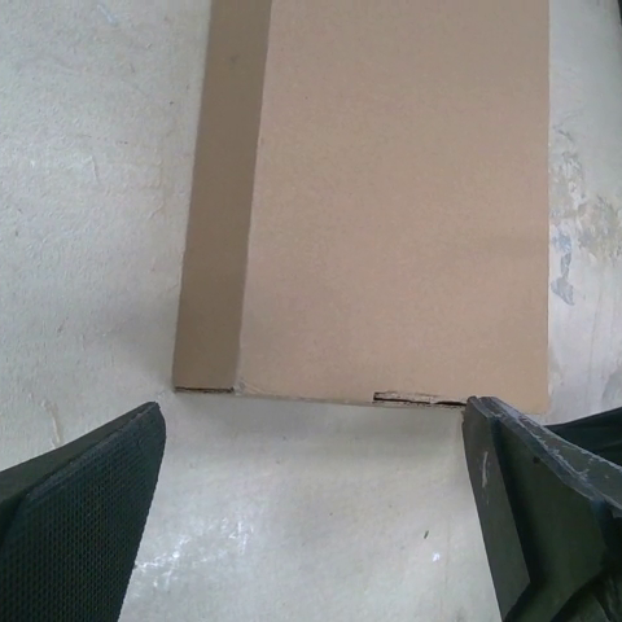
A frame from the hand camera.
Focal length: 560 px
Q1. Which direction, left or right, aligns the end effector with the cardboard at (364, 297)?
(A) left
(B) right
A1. (B)

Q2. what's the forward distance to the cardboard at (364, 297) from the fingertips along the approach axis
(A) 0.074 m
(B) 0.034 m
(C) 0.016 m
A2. (A)

